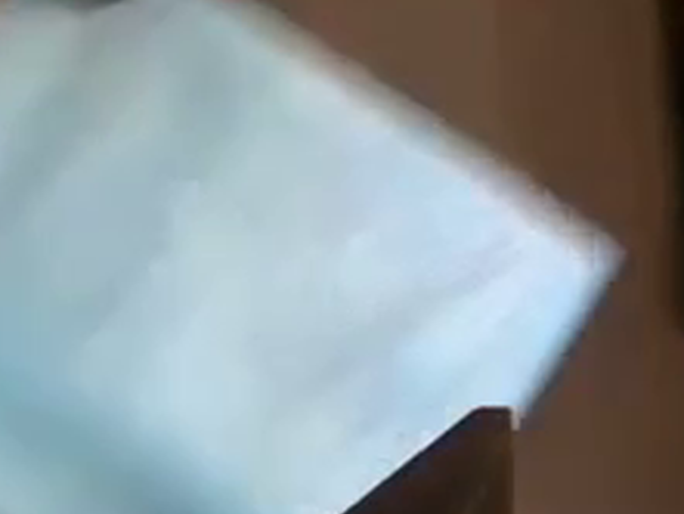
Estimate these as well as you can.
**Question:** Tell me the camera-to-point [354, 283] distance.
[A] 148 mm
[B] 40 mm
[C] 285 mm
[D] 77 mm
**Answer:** C

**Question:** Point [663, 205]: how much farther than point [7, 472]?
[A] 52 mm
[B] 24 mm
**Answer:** A

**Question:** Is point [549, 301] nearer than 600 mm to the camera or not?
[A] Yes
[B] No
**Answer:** A

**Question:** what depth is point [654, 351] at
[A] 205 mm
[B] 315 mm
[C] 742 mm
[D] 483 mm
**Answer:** B

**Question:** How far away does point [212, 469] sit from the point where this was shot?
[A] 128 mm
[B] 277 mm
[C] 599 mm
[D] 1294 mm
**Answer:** B

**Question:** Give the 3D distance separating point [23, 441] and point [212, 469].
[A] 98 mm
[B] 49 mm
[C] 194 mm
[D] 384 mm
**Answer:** B

